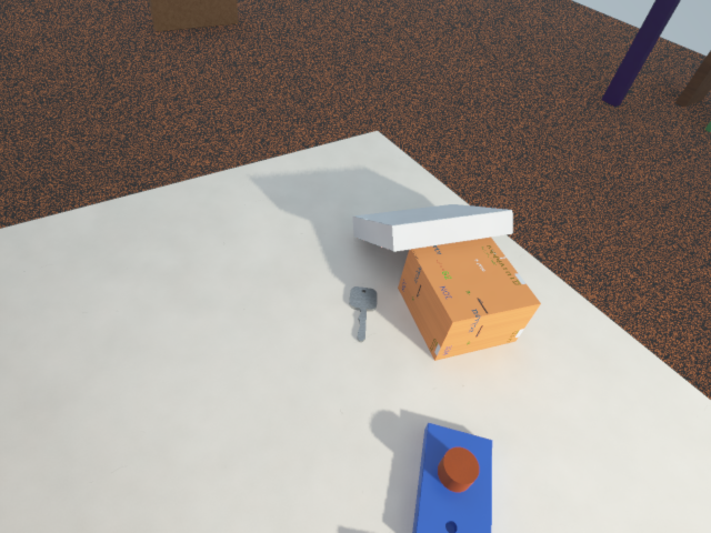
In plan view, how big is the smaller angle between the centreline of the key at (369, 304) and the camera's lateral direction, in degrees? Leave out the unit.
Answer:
87
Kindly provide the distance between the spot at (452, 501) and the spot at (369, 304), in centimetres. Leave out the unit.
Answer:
16
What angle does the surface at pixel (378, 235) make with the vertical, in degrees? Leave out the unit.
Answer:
0
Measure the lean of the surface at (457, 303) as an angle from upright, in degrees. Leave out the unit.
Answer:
90
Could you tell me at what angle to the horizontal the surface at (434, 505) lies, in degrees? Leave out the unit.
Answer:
0
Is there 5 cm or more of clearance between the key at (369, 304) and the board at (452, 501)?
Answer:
yes
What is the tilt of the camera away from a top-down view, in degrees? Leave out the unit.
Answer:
44
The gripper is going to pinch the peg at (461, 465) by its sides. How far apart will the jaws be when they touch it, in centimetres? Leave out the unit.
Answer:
2
